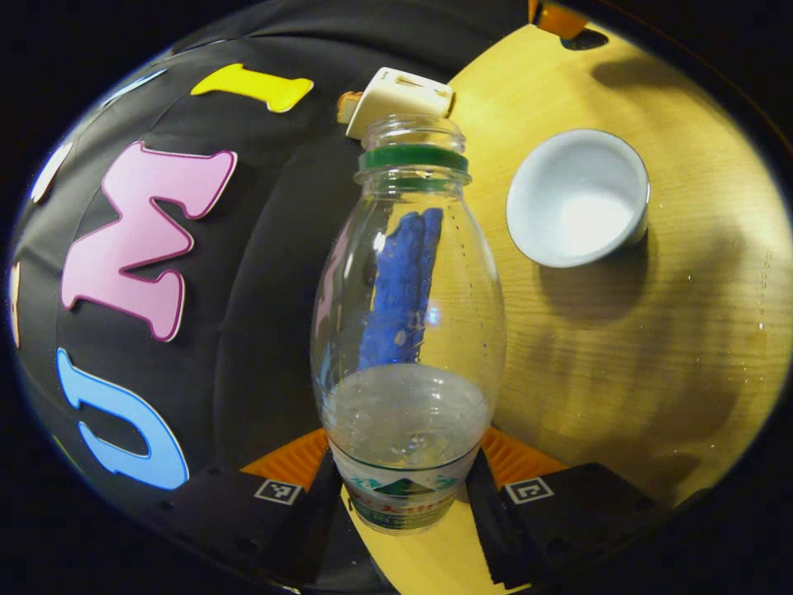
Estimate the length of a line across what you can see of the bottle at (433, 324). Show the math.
Real size ~ 6.2 cm
Opposite edges: (312, 324), (505, 324)
Size in pixels = 505 - 312 = 193 px
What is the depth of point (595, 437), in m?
0.103
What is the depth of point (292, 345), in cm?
37.1
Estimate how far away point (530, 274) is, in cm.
19.7
